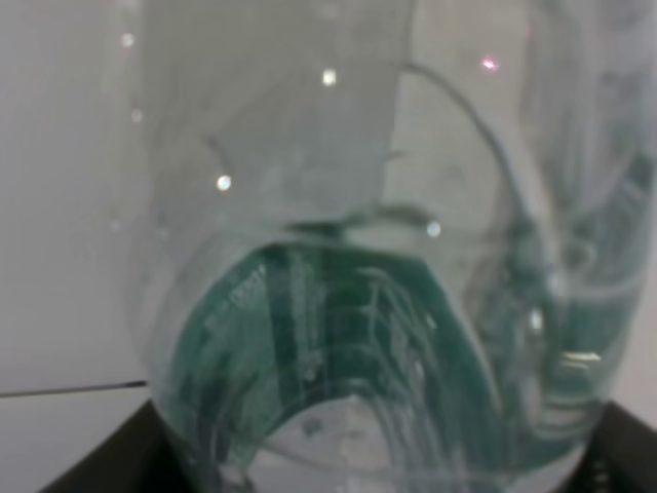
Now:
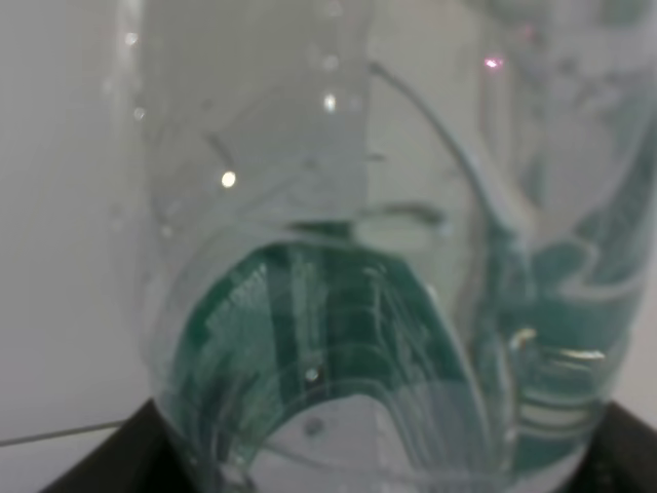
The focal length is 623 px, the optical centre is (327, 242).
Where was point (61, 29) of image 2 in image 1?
out of view
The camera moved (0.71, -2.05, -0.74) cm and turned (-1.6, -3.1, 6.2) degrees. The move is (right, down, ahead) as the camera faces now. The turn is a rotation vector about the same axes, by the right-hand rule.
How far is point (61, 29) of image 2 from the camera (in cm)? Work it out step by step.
Same point in image 1: out of view, so can't triangulate
Depth ≈ 21.2 cm
